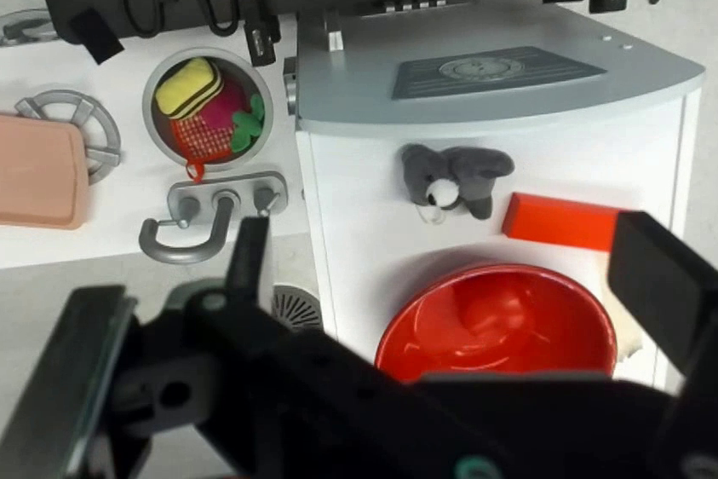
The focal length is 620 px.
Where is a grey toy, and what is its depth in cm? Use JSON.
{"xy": [451, 177], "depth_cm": 37.3}
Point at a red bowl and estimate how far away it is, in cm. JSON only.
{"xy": [504, 318], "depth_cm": 41.4}
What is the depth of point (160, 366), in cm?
10.9
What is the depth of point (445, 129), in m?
0.349
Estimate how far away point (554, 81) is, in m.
0.388
